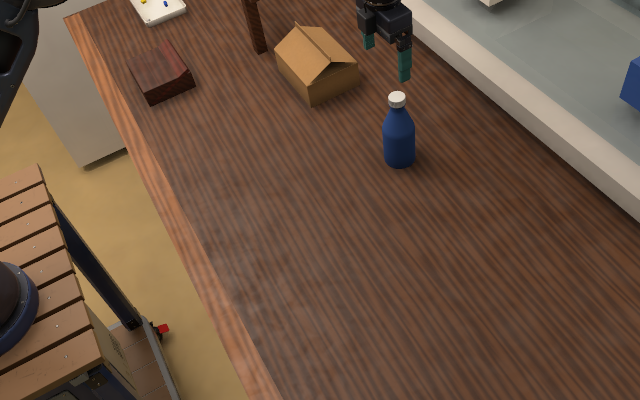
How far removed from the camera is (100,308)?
2.13m

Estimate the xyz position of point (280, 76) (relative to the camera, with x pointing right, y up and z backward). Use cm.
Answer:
(-10.1, 31.7, -156.8)

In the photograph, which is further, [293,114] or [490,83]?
[293,114]

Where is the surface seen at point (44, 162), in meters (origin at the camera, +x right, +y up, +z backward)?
(-1.192, 0.162, -2.645)

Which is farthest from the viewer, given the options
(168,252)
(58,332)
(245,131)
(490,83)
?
(168,252)

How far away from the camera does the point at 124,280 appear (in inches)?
86.38

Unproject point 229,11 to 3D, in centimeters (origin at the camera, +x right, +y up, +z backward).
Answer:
(-26.4, 55.1, -178.6)

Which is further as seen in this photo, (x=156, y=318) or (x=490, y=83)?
(x=156, y=318)

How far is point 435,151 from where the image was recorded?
1336mm

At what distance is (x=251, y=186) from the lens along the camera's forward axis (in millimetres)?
1343

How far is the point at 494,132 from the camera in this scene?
134.8cm

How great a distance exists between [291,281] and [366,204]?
0.23 metres

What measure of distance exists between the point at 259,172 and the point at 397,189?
1.023 ft

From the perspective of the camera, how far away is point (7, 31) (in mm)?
769

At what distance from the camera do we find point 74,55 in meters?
2.20

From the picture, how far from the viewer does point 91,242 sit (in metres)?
2.33

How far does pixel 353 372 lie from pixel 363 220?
324 millimetres

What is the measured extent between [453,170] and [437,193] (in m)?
0.07

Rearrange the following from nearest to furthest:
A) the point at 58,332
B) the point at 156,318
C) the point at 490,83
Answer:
the point at 58,332, the point at 490,83, the point at 156,318

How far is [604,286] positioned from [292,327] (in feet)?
1.84

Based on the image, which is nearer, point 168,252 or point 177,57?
point 177,57

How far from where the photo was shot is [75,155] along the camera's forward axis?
2.47 metres

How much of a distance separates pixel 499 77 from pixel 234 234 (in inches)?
26.56
